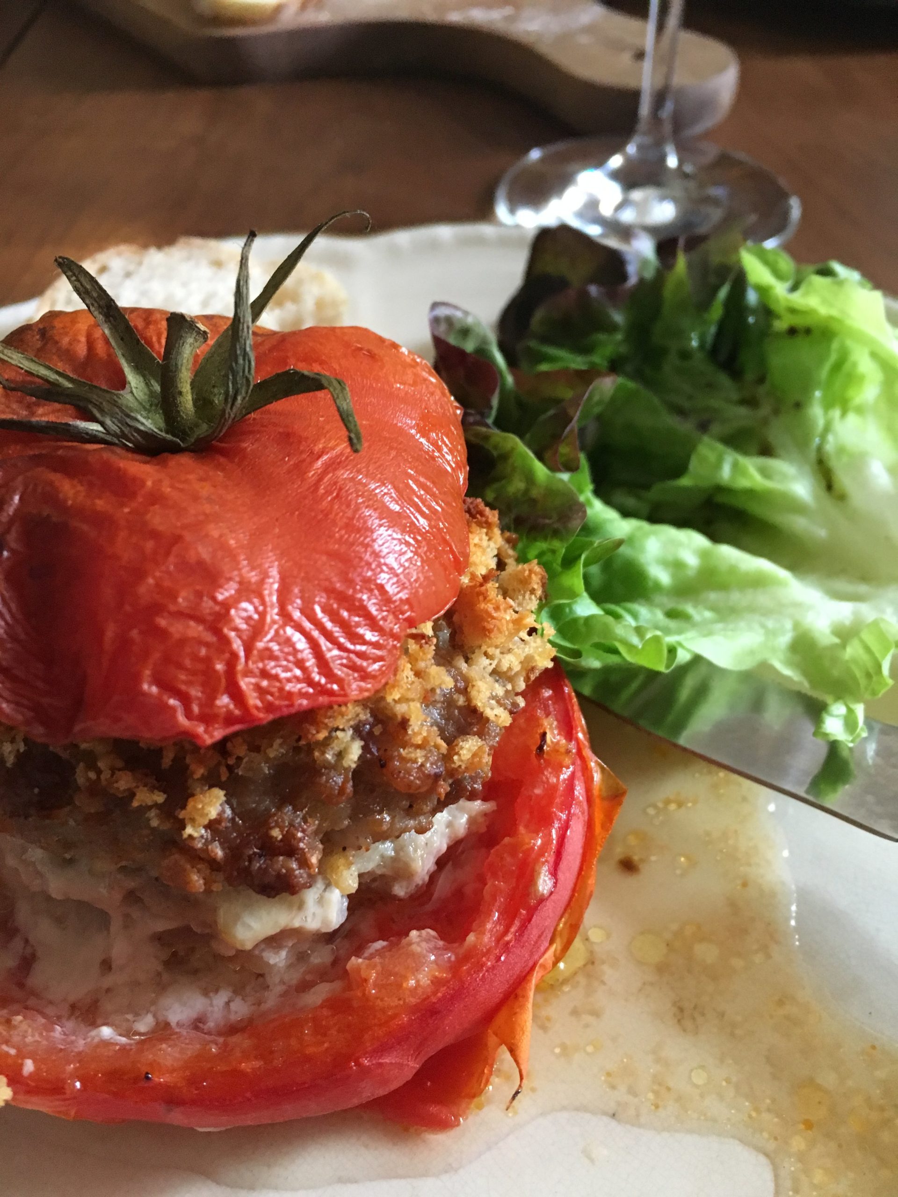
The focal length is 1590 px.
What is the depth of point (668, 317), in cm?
31.8
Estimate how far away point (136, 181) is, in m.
0.43
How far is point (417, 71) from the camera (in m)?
0.50
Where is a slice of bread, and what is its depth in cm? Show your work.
Location: (202, 283)
Opposite edges: (52, 283), (346, 297)
Size in pixels = sqrt((346 - 52)^2 + (297 - 283)^2) = 294 px
Physical size: about 6.3 cm
Depth = focal length * physical size / size in pixels = 1590 * 6.3 / 294 = 34.1 cm
